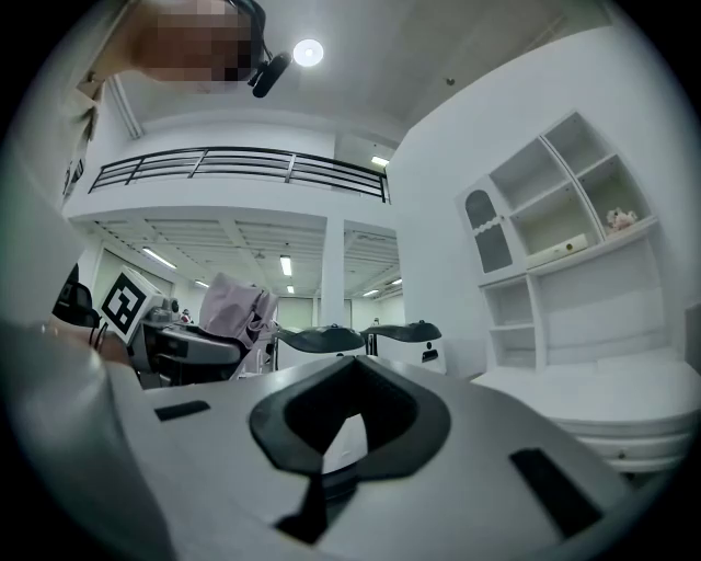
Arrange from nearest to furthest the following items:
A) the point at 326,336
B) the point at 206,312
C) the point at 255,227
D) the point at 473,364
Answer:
the point at 206,312
the point at 326,336
the point at 473,364
the point at 255,227

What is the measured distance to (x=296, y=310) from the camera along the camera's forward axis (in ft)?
19.339

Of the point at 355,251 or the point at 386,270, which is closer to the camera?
the point at 355,251

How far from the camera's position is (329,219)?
1928 mm

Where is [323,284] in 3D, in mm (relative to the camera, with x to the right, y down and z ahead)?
(-323, 78, 1732)

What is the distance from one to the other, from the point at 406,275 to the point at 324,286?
3.220 feet

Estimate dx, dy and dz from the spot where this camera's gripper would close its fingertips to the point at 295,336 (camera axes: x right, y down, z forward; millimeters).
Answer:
(-323, 283, 764)

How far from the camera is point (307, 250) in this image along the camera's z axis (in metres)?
3.214

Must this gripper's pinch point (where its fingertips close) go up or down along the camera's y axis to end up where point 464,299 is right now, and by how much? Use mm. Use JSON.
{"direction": "down", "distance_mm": 128}

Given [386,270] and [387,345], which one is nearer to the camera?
[387,345]

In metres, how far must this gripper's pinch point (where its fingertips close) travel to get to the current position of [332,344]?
0.825

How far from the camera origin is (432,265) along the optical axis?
1553 millimetres

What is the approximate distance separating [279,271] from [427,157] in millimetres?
3973

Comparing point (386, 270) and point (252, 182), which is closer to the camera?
point (252, 182)

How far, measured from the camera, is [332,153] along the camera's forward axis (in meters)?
2.726

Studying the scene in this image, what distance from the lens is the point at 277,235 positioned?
2.675 m

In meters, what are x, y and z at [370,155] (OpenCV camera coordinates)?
(0.406, -2.996, 3.528)

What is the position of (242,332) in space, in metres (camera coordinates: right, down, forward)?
(-0.135, 0.067, 0.174)

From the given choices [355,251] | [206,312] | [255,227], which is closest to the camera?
[206,312]

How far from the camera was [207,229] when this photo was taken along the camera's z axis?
7.260 ft

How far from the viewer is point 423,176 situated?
1.666 meters

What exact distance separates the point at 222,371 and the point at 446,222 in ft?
5.581

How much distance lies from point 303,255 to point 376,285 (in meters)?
2.904

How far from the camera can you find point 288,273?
3.871m

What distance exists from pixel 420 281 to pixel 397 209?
1126mm

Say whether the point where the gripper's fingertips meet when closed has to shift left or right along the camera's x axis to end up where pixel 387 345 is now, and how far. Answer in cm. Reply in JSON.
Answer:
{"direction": "right", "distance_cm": 24.0}

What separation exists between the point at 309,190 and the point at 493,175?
6.378 ft
